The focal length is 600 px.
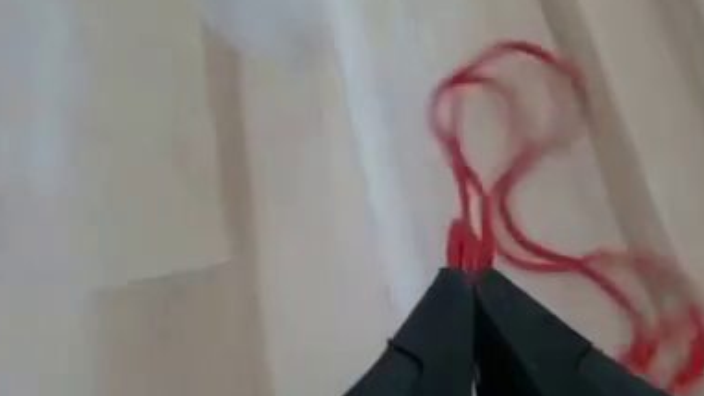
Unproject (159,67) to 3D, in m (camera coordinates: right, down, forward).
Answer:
(-0.063, -0.043, 0.207)

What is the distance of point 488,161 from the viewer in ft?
0.619

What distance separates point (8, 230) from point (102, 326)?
4.3cm

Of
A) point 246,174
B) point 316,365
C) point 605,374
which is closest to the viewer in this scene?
point 605,374

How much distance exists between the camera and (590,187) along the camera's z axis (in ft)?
0.603

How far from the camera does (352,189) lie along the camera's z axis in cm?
18.8

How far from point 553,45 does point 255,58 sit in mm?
102

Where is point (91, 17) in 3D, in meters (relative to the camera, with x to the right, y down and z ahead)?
(-0.088, -0.062, 0.216)

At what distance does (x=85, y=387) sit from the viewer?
173mm

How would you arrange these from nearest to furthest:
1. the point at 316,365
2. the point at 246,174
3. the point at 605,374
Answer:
1. the point at 605,374
2. the point at 316,365
3. the point at 246,174

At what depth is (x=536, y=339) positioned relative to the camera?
75mm

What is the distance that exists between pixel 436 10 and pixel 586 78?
0.189 feet

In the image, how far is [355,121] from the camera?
0.645 ft

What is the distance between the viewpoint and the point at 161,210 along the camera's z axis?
189 mm

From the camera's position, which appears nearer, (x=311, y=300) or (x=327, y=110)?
(x=311, y=300)

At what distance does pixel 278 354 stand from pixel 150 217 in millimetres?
58

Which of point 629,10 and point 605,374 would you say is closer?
point 605,374

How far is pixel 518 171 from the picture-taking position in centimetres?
18.7

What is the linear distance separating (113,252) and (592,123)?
155 millimetres

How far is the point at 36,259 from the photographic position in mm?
186

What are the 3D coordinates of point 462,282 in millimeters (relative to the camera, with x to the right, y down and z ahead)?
(18, 14, 97)

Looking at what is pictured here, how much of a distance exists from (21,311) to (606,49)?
20.2cm
